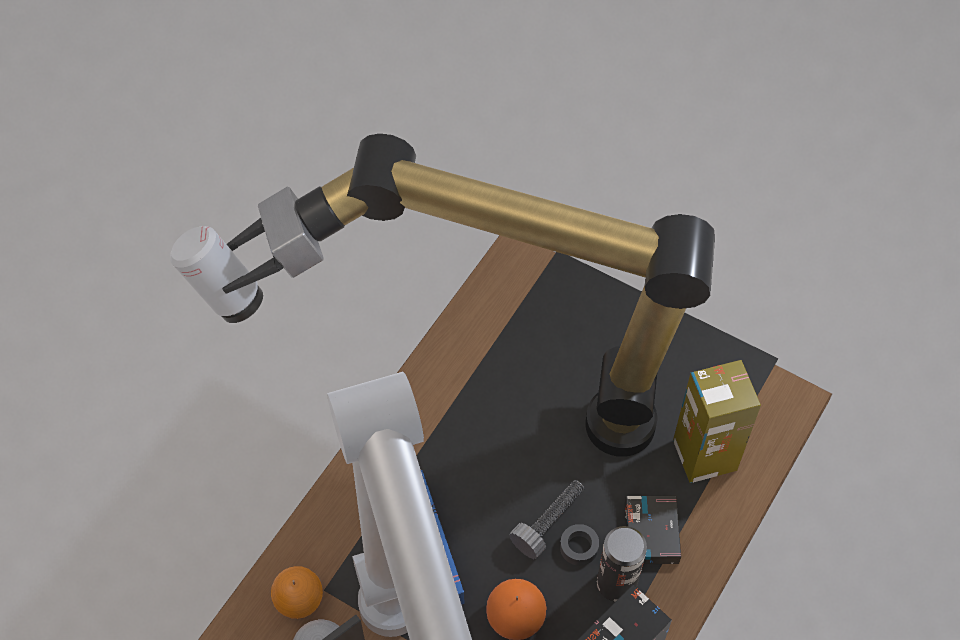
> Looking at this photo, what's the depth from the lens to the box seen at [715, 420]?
1.81m
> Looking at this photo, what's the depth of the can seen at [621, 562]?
1.76m
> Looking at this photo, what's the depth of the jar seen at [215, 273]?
1.78m
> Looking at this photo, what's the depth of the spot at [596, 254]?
1.66m
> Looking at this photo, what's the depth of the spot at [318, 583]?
1.84m
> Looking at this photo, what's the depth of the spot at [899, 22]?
3.60m
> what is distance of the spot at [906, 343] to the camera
3.13m
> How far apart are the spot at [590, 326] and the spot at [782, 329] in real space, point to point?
1.17m
